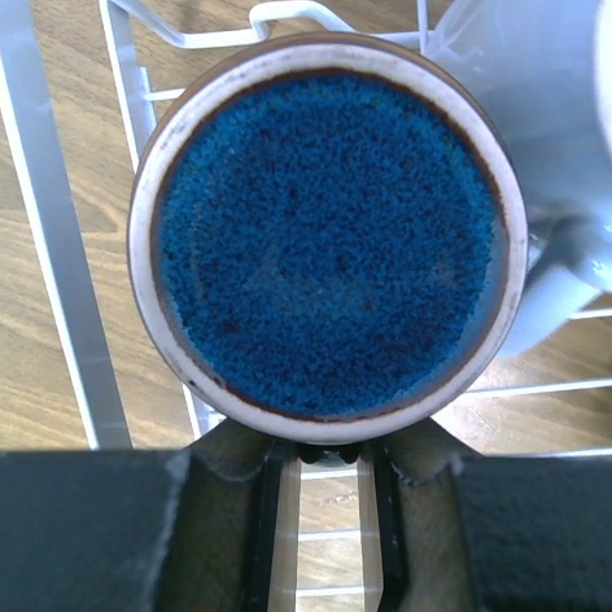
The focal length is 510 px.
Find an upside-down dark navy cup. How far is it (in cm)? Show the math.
Position in the image: (327, 236)
Edge pixels: (233, 57), (415, 420)
Size in pixels = √((415 - 233)² + (420 - 57)²) = 406 px
Real size ≈ 6.0 cm
Depth = focal length × real size / size in pixels = 510 × 6.0 / 406 = 7.5 cm
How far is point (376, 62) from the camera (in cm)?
7.2
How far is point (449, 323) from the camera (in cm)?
8.0
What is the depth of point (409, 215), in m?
0.078
